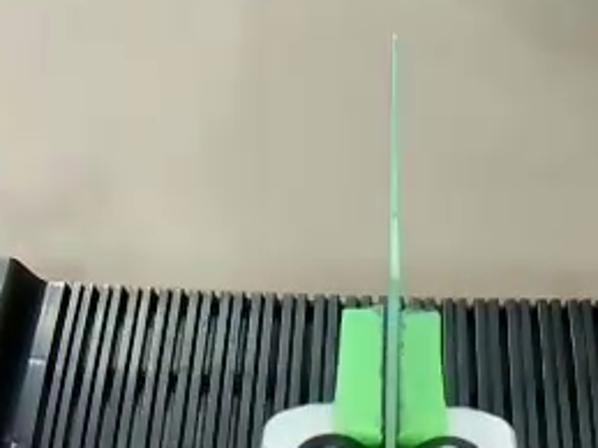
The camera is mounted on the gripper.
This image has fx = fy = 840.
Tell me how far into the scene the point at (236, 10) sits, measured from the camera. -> 54.9 centimetres
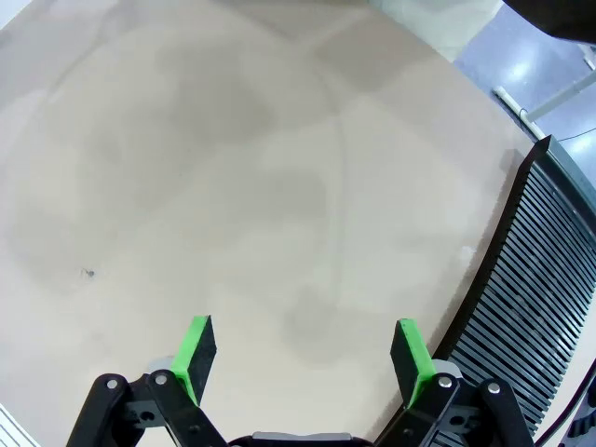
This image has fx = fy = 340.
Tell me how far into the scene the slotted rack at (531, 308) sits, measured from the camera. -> 27.5 centimetres
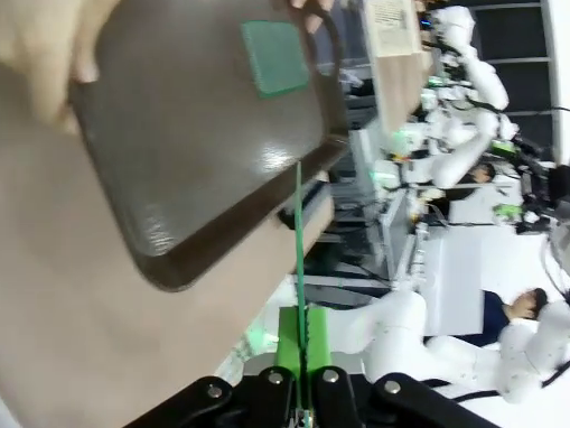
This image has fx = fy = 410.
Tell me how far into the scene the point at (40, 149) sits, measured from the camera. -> 38.6 centimetres
